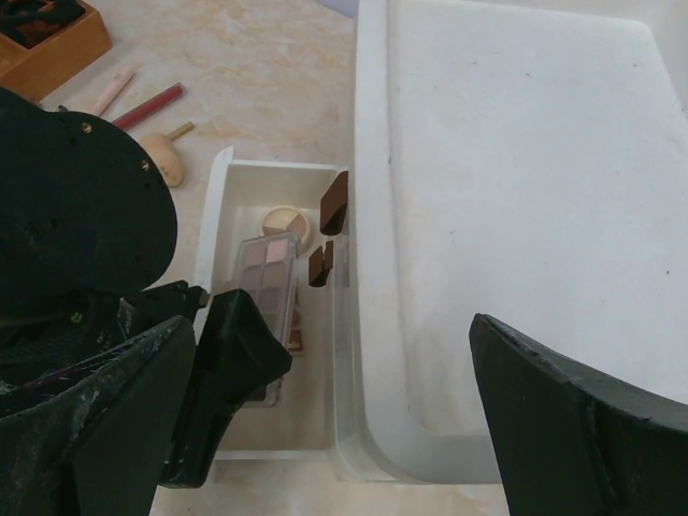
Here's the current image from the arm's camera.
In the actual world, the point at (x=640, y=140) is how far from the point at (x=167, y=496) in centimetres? 39.7 cm.
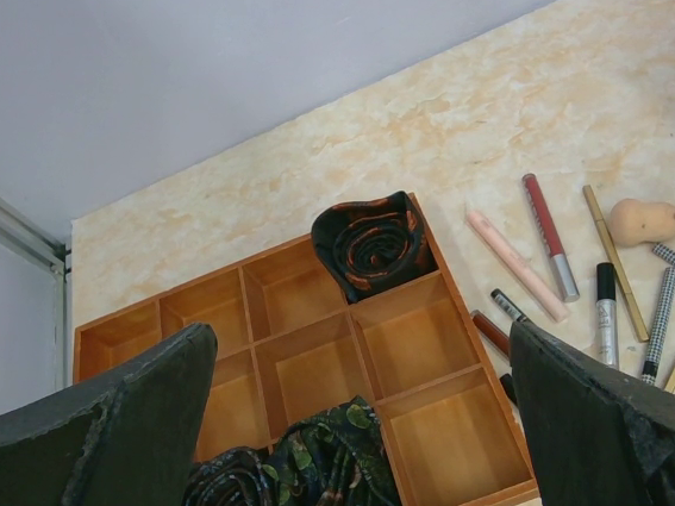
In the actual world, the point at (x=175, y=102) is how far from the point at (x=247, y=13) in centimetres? 12.7 cm.
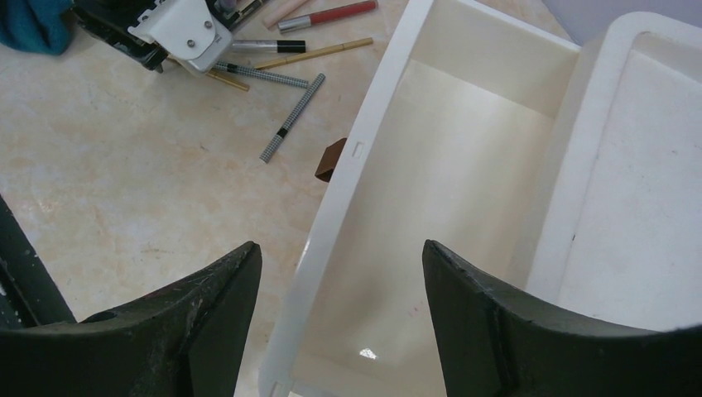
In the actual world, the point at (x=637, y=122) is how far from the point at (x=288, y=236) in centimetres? 31.6 cm.
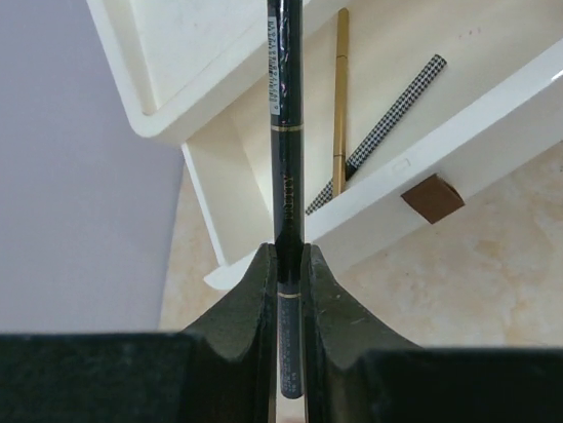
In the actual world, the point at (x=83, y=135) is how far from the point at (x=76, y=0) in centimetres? 16.6 cm.
